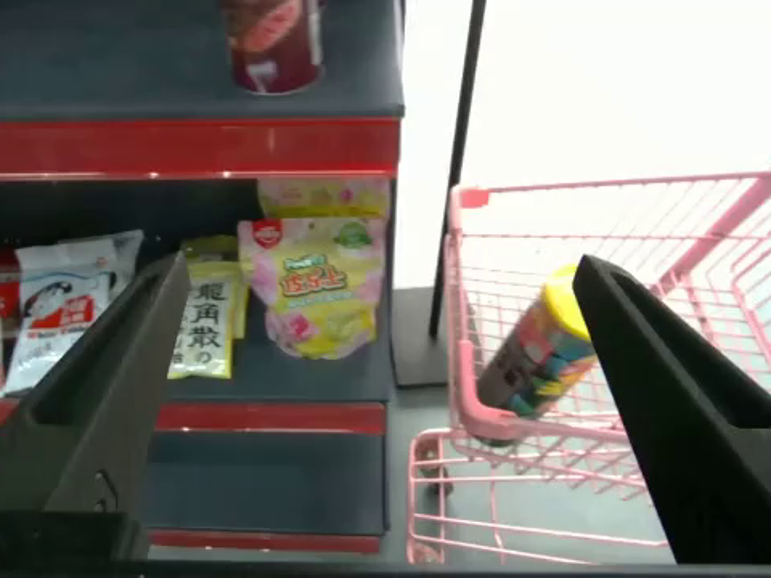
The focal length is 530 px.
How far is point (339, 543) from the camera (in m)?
0.95
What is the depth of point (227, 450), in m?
1.04
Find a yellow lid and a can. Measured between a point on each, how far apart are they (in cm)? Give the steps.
Yellow lid: pixel (556, 291), depth ≈ 38.6 cm
Can: pixel (296, 55), depth ≈ 35.3 cm
Offset in the image plane ≈ 24.6 cm
Depth offset = 38.6 − 35.3 = 3.3 cm
Total distance = √(offset in the image plane² + depth offset²) = √(24.6² + 3.3²) = 24.8 cm
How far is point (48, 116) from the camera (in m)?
0.37
